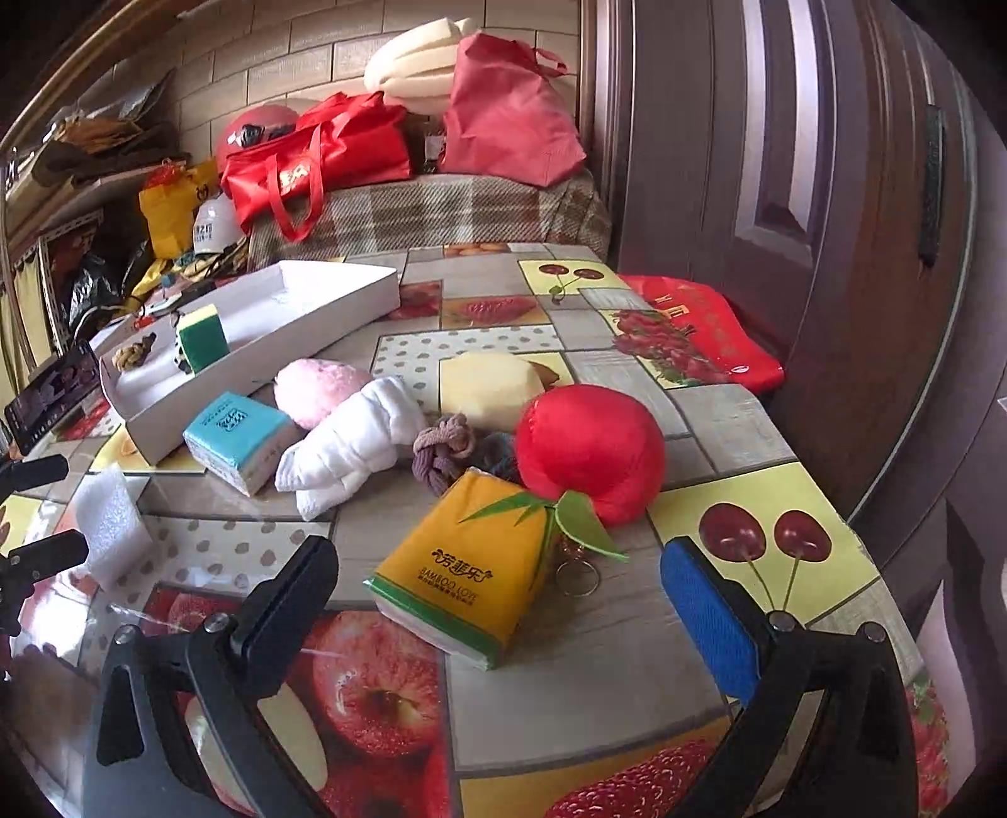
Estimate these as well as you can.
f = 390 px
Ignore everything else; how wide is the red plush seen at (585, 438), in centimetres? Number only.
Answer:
4.3
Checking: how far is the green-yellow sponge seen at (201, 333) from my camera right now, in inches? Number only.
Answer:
10.1
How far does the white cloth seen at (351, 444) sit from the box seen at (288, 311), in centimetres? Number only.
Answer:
32.7
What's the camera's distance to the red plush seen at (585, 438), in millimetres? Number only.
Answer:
145
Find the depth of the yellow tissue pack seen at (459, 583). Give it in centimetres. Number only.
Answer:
13.0
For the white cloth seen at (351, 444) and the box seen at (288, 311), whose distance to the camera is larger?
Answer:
box
